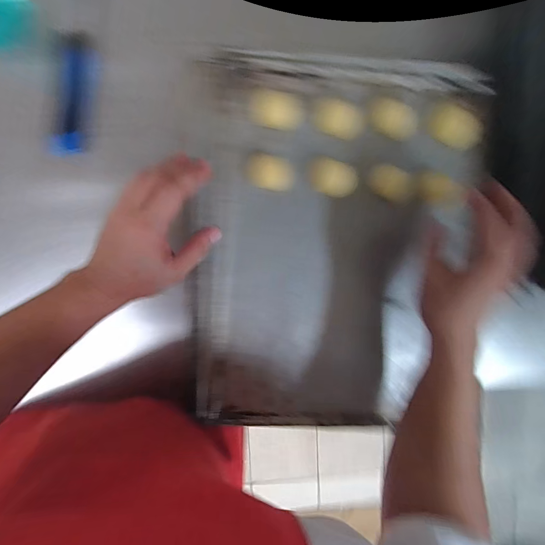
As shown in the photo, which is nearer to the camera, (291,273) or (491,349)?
(291,273)

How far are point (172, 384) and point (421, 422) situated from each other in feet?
1.010

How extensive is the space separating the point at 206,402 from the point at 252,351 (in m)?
0.091

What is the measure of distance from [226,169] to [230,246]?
0.093 meters

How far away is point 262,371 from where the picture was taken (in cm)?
42.1

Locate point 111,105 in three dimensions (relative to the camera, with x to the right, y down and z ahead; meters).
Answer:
(-0.225, -0.235, 0.448)

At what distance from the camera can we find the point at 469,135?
387 mm

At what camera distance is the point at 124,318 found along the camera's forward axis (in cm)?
63.7

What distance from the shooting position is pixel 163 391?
1.438 ft

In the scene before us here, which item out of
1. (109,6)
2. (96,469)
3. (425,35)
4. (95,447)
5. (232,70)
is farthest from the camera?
(425,35)

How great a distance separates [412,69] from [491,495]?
2064 mm

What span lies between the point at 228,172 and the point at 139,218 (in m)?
0.139

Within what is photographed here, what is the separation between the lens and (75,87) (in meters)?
0.424

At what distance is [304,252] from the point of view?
40.6 centimetres

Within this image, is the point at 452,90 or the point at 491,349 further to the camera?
the point at 491,349

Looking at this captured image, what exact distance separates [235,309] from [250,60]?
0.300 m

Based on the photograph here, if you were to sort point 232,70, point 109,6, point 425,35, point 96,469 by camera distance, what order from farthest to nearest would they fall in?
1. point 425,35
2. point 109,6
3. point 232,70
4. point 96,469

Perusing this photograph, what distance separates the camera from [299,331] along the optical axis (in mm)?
415

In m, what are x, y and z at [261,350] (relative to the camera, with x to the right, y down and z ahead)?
(-0.015, 0.102, 0.419)

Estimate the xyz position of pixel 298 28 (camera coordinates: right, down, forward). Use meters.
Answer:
(0.039, -0.373, 0.488)

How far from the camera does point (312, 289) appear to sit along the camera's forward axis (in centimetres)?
41.0

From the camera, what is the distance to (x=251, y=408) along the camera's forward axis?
1.393ft

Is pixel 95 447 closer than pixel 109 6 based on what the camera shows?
Yes
